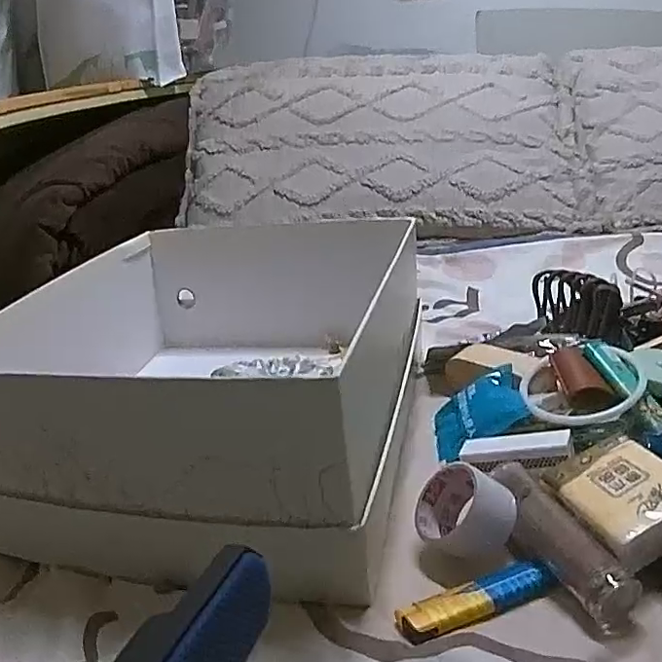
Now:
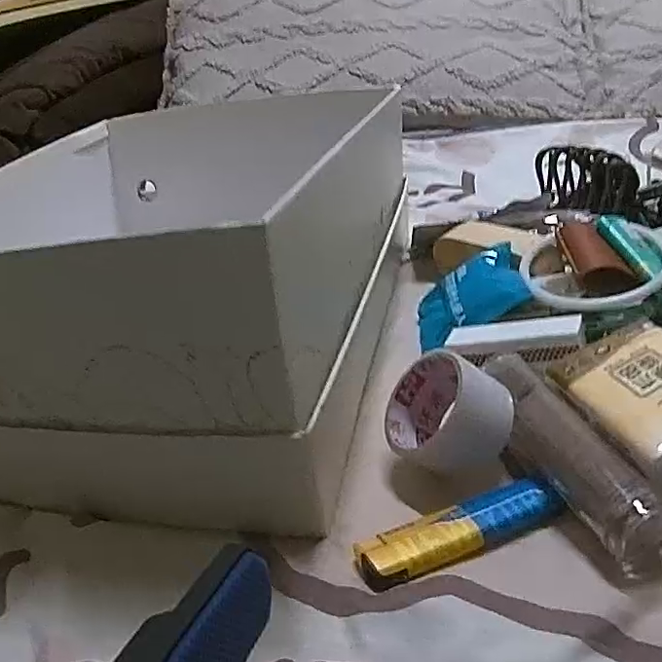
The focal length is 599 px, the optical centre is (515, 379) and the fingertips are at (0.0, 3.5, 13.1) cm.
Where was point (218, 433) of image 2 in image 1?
[288, 525]
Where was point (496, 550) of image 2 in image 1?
[504, 614]
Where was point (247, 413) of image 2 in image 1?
[315, 510]
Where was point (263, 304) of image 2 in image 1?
[336, 434]
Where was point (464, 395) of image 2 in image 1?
[478, 497]
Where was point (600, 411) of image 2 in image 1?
[583, 508]
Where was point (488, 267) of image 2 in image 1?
[493, 386]
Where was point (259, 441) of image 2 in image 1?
[322, 532]
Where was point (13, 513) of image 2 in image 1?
[93, 581]
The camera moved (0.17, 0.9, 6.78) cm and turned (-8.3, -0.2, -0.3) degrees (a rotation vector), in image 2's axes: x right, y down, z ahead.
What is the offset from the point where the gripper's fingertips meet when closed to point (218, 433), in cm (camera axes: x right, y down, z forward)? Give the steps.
Same point in image 1: (288, 525)
Lens distortion: too large to triangulate
Depth by eye ≈ 18.0 cm
Right of the camera ≈ -9.8 cm
Down from the camera ≈ 1.8 cm
Offset = (right, down, depth) - fingertips = (-9.8, 1.8, 18.0) - (0.0, 3.5, 13.1) = (-9.8, -1.7, 4.9) cm
Is that point where the fingertips would close? no
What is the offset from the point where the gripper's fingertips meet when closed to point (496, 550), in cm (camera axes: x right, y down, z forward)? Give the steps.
Same point in image 1: (504, 614)
Lens distortion: too large to triangulate
Depth by eye ≈ 20.2 cm
Right of the camera ≈ -0.7 cm
Down from the camera ≈ 6.0 cm
Offset = (right, down, depth) - fingertips = (-0.7, 6.0, 20.2) - (0.0, 3.5, 13.1) = (-0.7, 2.5, 7.1) cm
Is that point where the fingertips would close? no
